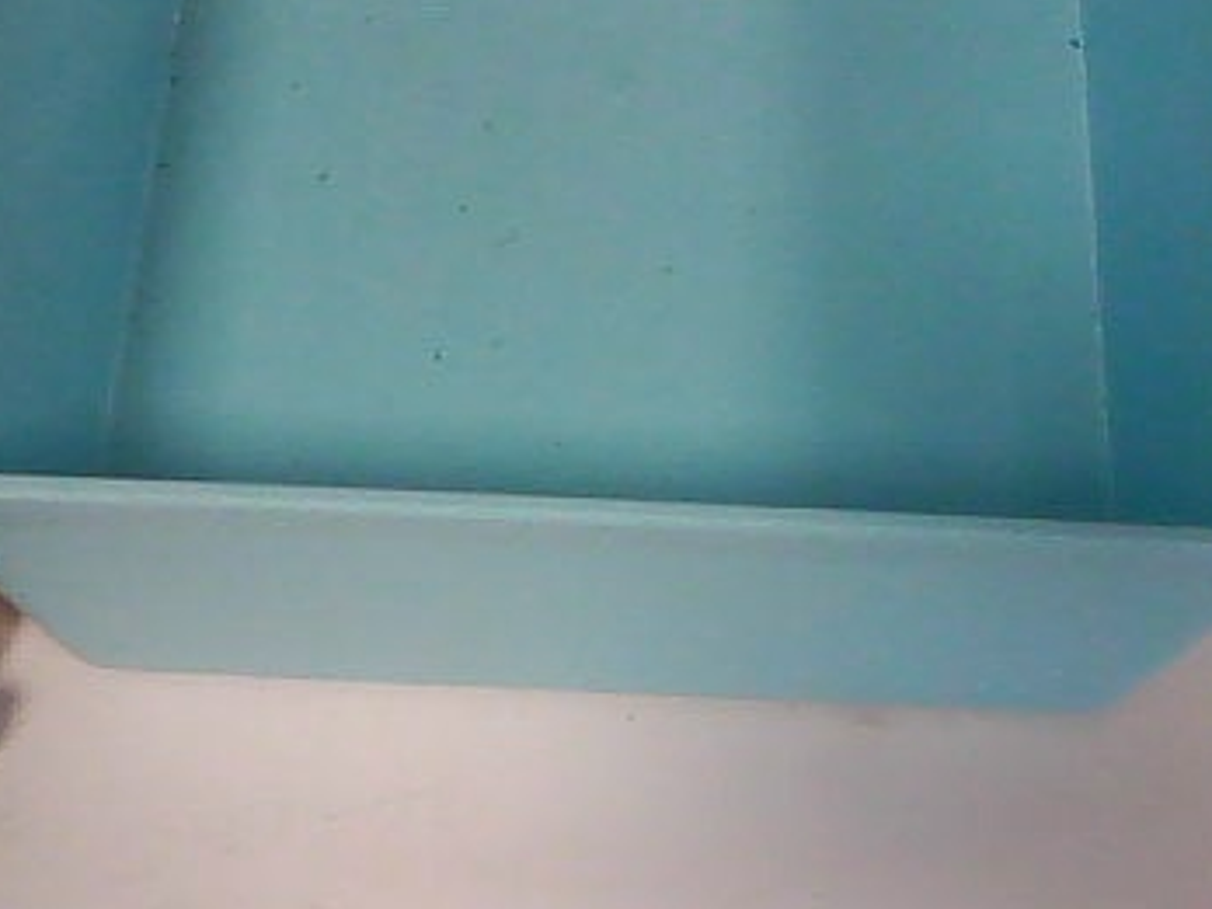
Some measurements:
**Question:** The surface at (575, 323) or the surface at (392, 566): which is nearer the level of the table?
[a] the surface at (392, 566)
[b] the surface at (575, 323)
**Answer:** [b]

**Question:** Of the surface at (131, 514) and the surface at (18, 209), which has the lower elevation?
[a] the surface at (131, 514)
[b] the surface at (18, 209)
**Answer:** [b]

